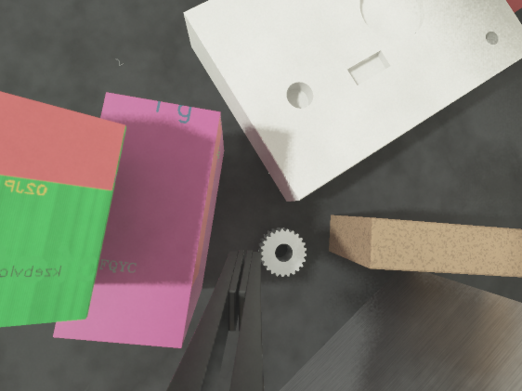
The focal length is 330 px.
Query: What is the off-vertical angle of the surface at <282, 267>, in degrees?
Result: 90
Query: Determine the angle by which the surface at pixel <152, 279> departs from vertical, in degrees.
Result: 90
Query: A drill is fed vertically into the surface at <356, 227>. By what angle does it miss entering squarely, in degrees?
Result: 90
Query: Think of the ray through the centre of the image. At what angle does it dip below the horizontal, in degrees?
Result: 84
